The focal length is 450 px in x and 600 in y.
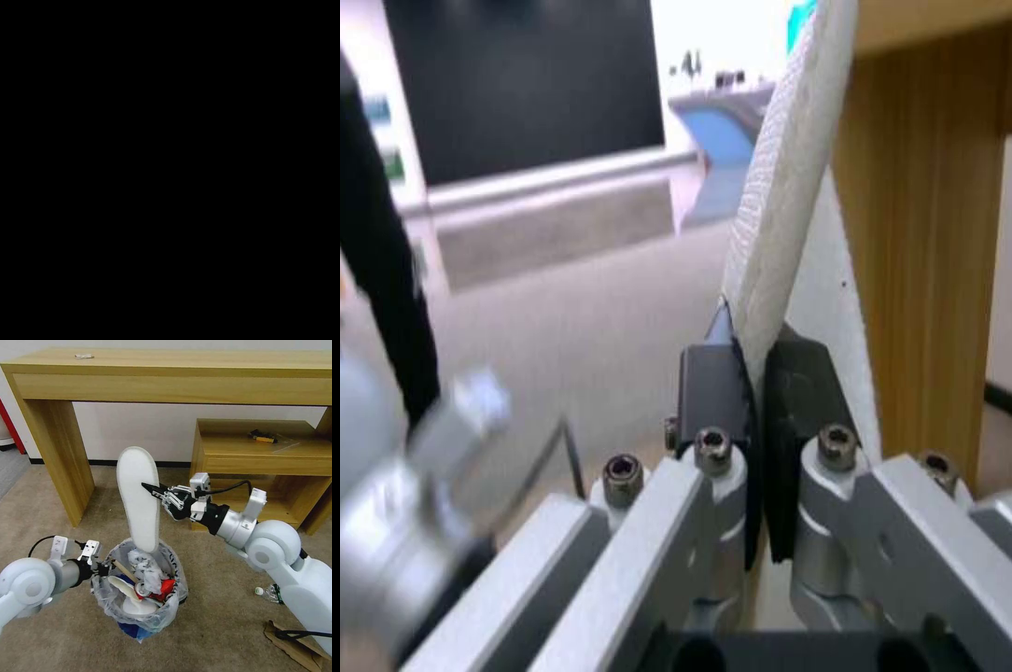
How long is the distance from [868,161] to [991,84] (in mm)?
276

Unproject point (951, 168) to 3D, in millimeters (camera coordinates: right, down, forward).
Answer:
(461, -210, 726)

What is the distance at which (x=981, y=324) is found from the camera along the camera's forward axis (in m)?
0.821

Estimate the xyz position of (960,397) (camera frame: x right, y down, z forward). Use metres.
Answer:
(0.552, 0.090, 0.841)

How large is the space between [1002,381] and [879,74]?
2.786ft

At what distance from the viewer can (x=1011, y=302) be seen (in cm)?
108.0

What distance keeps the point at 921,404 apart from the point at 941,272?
18.4cm

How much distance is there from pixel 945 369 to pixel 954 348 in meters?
0.033

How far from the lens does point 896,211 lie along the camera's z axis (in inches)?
27.55

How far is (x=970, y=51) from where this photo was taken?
0.693 meters

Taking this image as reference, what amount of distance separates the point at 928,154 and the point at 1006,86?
184mm

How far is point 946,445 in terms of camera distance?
0.840 m

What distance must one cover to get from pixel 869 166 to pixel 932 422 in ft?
1.317

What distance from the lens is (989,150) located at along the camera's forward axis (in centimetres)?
75.2

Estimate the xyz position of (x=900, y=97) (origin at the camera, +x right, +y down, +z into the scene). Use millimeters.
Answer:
(339, -269, 661)

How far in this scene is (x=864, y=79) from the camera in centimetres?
62.7

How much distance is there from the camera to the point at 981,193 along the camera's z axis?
762mm

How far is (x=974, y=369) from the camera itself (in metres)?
0.841
